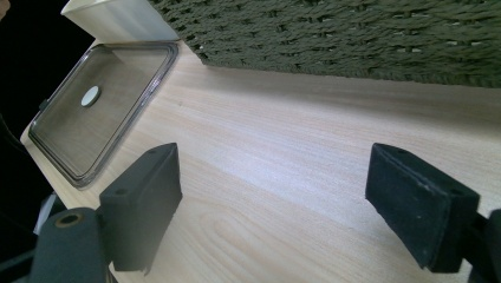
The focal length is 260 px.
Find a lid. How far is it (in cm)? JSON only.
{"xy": [84, 119], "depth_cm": 35.9}
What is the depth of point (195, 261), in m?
0.17
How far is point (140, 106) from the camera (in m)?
0.29
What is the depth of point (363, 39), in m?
0.14
